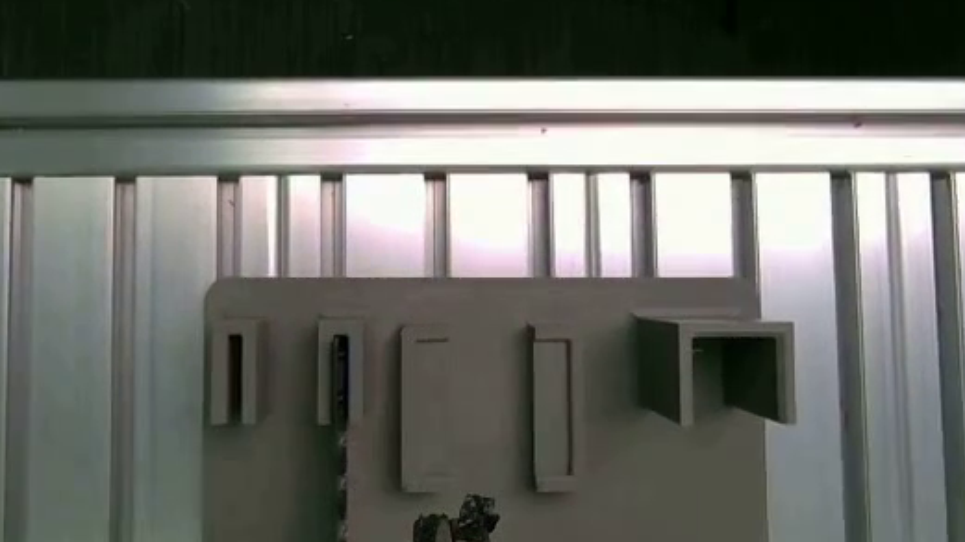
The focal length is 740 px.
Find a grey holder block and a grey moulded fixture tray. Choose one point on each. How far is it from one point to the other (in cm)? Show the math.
Grey holder block: at (747, 354), depth ≈ 25.4 cm
Grey moulded fixture tray: at (604, 407), depth ≈ 27.0 cm
Offset across the image ≈ 5.1 cm
Depth offset = 27.0 − 25.4 = 1.6 cm
Distance = √(offset across the image² + depth offset²) = √(5.1² + 1.6²) = 5.3 cm
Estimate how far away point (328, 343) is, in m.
0.250
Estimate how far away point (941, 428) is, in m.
0.279
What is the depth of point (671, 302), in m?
0.274
